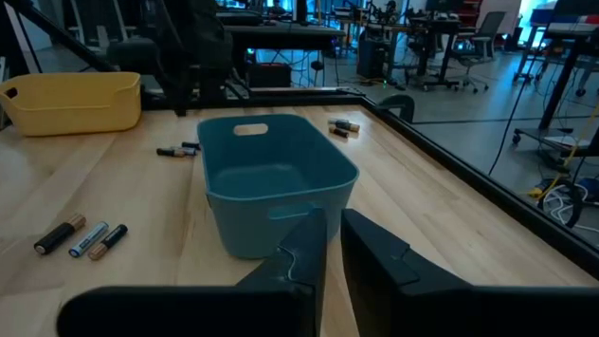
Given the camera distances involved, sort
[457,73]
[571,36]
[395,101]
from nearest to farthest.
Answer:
[395,101] → [571,36] → [457,73]

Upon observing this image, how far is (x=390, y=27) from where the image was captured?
14.460 feet

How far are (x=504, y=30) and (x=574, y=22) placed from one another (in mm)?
2728

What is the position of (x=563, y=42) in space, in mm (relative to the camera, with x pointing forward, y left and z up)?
(2646, -2301, 1099)

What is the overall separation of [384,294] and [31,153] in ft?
1.933

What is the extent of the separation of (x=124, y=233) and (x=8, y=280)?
92mm

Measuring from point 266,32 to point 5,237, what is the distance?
2.994ft

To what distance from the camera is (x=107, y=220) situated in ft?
1.111

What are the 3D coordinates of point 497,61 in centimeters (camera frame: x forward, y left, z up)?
(519.6, -337.4, 182.8)

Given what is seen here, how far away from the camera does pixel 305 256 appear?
71mm

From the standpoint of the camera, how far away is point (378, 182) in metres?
0.437

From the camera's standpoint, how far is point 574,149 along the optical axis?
2244 millimetres

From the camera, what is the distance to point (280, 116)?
16.52 inches

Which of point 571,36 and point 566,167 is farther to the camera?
point 571,36

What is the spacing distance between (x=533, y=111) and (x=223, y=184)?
4.379 m

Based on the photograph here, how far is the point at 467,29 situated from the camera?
14.555 ft

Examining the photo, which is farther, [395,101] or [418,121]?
[418,121]

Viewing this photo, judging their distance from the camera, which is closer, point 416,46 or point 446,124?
point 446,124

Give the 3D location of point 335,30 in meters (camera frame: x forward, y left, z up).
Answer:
(1.068, -0.127, 0.476)

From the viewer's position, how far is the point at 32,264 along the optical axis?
27.8cm

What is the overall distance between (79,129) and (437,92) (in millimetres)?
4679

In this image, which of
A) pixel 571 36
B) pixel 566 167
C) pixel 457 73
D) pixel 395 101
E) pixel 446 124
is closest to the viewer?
pixel 395 101

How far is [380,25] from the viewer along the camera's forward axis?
4449 mm
